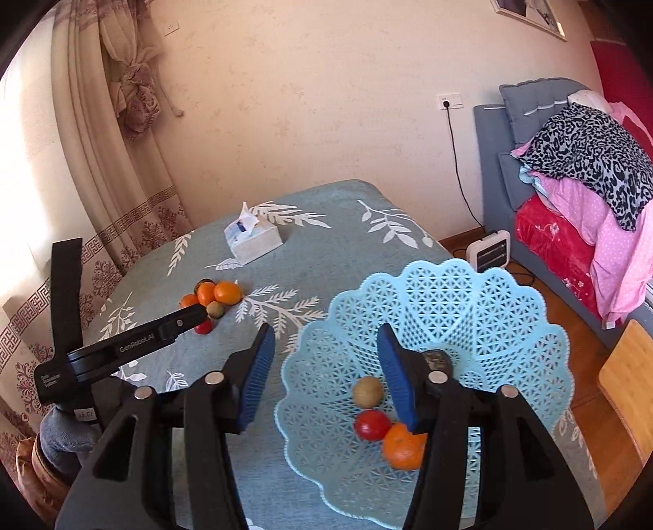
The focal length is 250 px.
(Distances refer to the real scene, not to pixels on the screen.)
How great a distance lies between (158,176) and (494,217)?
1931 mm

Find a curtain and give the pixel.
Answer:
(106, 135)

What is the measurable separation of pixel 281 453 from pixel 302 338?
0.107 metres

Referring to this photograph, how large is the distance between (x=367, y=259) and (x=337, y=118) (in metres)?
1.007

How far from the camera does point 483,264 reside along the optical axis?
1137 millimetres

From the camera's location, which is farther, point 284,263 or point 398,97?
point 398,97

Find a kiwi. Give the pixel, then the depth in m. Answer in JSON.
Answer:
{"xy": [367, 391], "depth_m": 0.181}

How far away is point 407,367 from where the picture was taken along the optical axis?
0.084 meters

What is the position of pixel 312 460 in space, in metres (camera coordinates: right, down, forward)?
(-0.008, 0.130, 0.133)

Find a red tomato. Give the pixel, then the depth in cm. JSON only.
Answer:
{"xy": [371, 424], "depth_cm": 15.6}

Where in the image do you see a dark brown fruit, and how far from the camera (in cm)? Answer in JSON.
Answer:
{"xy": [439, 359], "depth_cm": 17.5}

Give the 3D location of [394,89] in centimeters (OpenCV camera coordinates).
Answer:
(35.8, -91.0, 100.6)

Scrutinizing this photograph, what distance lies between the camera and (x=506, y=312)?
0.168 meters

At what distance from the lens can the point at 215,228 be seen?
618 millimetres

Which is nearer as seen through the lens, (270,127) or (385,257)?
(385,257)

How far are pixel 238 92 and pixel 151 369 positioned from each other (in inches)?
47.05

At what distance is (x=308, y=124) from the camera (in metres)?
1.067

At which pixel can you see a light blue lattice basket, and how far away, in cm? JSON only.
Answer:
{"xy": [489, 309], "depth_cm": 18.4}

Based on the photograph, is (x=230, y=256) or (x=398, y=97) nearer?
(x=230, y=256)

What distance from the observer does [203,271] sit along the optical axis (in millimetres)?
483

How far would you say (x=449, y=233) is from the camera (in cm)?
147.2

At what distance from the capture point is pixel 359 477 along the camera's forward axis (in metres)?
0.125

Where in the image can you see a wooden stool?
(629,379)
